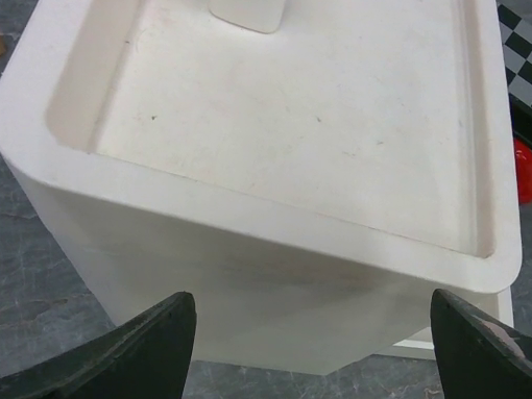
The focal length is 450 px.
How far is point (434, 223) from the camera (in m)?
0.196
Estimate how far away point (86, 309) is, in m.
0.371
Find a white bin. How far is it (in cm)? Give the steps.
Location: (271, 173)
Edge pixels: (21, 183), (514, 183)
Size in pixels = 514 − 21 = 493 px
Real size ≈ 19.0 cm
Distance from the camera = focal length × real size / size in pixels = 450 × 19.0 / 493 = 17.3 cm
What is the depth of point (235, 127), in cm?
18.9
